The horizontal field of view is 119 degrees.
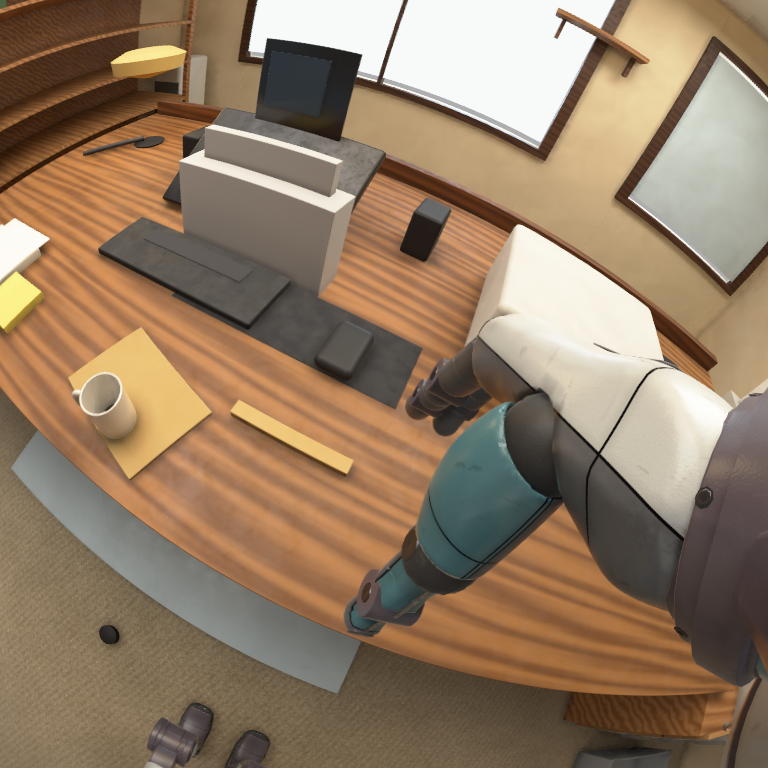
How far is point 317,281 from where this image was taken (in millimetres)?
822

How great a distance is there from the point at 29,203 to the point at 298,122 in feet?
3.531

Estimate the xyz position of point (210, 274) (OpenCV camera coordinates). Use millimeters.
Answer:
(-414, -261, 786)

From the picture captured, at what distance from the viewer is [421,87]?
7.144 feet

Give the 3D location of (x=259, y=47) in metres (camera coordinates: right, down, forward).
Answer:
(-1.104, -2.983, 2.165)

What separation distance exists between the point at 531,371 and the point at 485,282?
3.339 feet

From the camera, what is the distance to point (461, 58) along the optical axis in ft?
6.237

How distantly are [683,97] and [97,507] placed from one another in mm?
4020

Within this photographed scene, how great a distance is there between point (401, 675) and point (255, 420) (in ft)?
3.548

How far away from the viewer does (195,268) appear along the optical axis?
0.785 m

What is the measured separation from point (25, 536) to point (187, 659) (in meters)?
0.797

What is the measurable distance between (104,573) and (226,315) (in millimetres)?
1059

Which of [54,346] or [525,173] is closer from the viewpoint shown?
[54,346]

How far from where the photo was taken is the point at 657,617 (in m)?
0.603

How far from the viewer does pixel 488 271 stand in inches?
42.80

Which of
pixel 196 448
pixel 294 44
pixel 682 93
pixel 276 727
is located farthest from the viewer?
pixel 682 93

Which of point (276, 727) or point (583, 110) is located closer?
point (276, 727)

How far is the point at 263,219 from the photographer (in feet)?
2.419

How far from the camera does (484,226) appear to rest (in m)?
1.326

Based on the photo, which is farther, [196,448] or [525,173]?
[525,173]

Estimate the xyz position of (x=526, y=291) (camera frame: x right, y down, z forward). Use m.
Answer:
(0.305, -0.198, 0.732)

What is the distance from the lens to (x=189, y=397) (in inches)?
24.61

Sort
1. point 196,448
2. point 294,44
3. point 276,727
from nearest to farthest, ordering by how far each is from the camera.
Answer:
1. point 196,448
2. point 294,44
3. point 276,727
